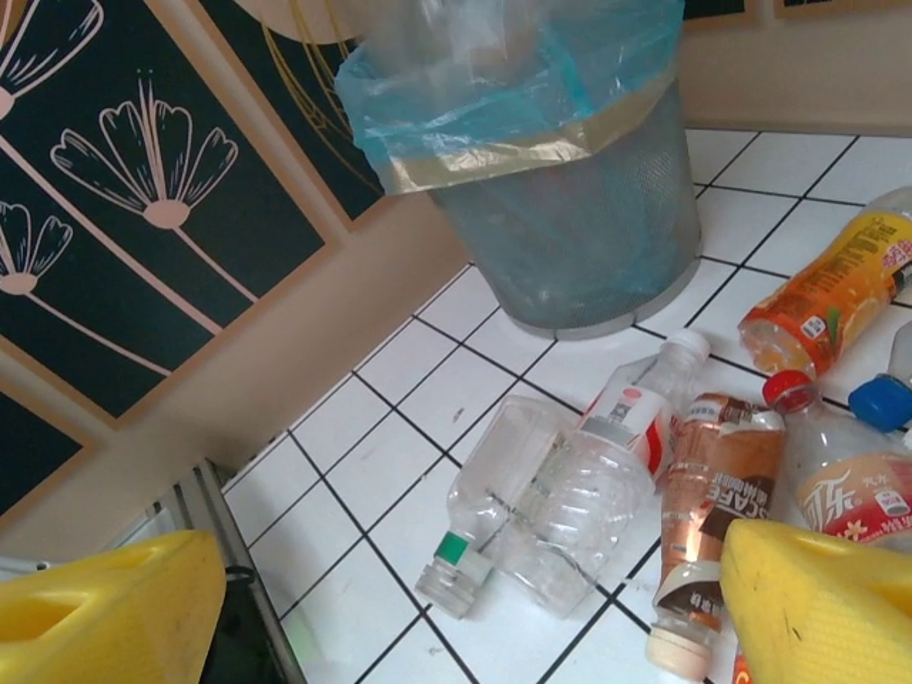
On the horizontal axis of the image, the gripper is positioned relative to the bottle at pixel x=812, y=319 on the left.
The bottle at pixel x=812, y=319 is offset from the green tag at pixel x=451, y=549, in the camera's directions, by 0.24 m right, 0.16 m up and 0.02 m back.
